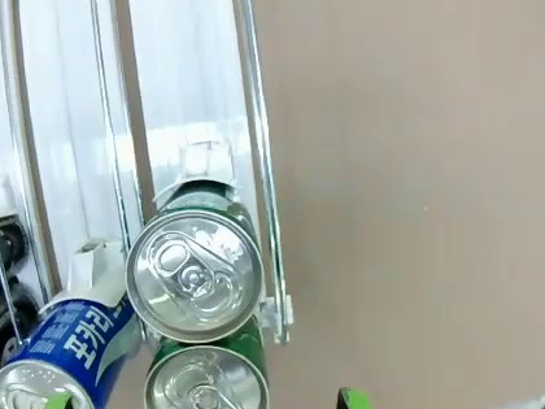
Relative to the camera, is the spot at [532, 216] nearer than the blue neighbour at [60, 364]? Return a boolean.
False
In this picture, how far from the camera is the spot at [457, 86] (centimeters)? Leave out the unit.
30.9
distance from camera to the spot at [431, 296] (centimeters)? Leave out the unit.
33.2
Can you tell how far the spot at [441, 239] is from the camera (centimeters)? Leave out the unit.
32.6
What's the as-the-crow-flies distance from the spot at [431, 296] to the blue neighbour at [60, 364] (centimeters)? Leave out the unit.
26.0
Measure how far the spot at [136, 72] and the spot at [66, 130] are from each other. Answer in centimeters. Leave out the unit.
5.9
